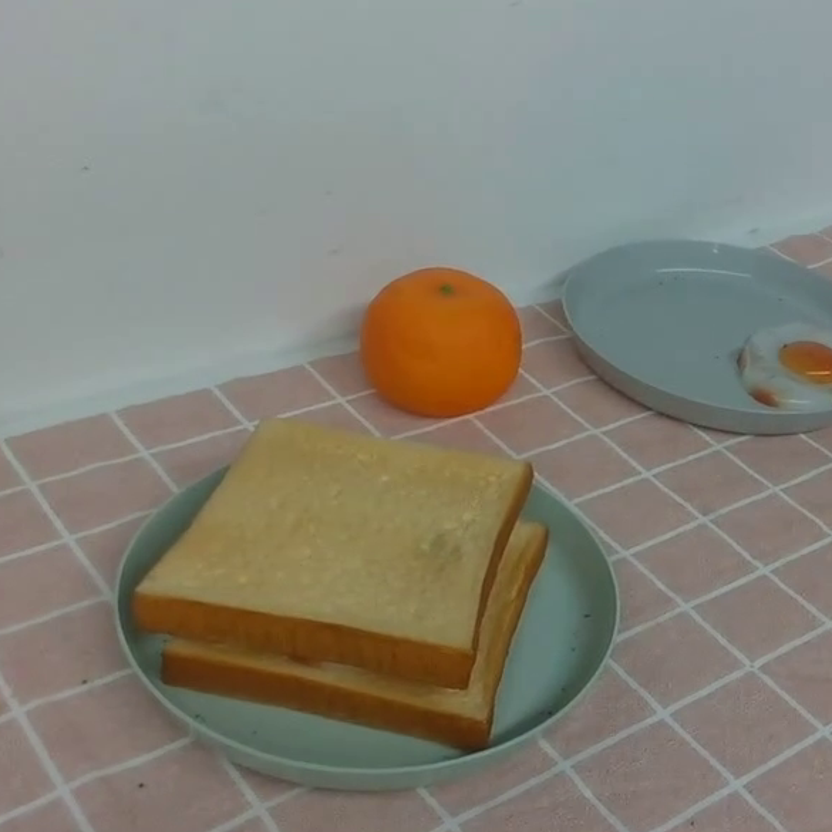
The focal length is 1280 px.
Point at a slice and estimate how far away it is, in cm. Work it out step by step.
Location: (329, 566)
Endpoints: (193, 521), (494, 576)
Apparent span = sqrt((494 - 193)^2 + (576 - 521)^2) = 306 px
True span ≈ 11.2 cm
Depth = focal length * true span / apparent span = 1280 * 11.2 / 306 = 46.8 cm
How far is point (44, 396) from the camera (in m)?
0.582
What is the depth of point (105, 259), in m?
0.565
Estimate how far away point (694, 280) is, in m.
0.803
